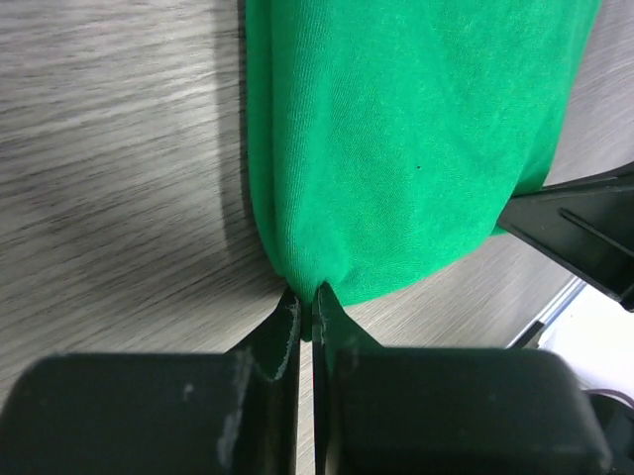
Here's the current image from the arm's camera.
Looking at this photo, would you say the spot at (581, 319) is nearer to the camera than the spot at (534, 20)?
=> no
does the spot at (217, 66) exceed 40 mm in distance from the camera
=> yes
Next, the distance between the spot at (231, 52) and the spot at (284, 228). Report lengths in mm. A rough figure will do. Digits only.
=> 50
What's the as-the-crow-flies distance from the spot at (477, 136) to the spot at (581, 319), in mm? A rough figure will do. Digits only.
=> 669
Please give distance of the spot at (534, 20) from the spot at (540, 295). Report lengths in mm. A rough figure will do. Digits only.
=> 364
